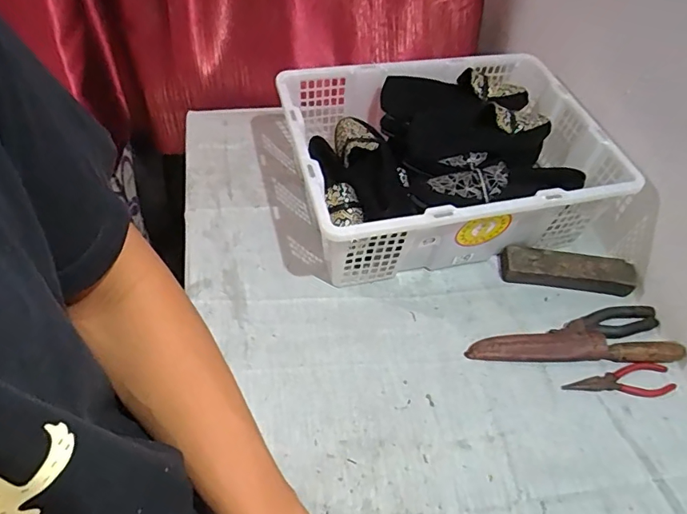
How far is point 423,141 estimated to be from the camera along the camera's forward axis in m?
0.82

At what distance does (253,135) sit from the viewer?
92.9cm

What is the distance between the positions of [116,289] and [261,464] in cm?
16.1

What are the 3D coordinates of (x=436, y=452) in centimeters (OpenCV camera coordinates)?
(11.4, 24.0, 60.5)

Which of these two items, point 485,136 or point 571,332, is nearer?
point 571,332

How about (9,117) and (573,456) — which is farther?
(573,456)

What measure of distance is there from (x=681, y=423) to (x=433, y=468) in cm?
33.6

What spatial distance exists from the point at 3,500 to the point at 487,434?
1.789ft

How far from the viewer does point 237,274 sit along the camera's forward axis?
29.14 inches

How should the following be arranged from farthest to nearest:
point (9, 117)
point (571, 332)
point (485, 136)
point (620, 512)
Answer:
point (485, 136)
point (571, 332)
point (620, 512)
point (9, 117)

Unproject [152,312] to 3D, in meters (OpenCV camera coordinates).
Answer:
(-0.133, 0.039, 0.342)

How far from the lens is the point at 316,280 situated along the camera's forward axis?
74.6cm

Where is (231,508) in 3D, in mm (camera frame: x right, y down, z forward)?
(-77, 174, 339)

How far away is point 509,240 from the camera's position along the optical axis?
0.75m

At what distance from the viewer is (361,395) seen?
64.6 centimetres

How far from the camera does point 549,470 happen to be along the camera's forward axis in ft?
1.96

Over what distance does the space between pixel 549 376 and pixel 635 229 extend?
275 mm

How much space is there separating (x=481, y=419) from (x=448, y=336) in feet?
0.40

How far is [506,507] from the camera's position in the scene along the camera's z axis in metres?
0.57

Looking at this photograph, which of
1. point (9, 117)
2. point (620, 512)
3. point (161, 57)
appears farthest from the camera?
point (161, 57)

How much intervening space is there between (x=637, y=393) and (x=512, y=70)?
1.812 feet

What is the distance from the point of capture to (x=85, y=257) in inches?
11.32

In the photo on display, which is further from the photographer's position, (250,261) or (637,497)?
(250,261)
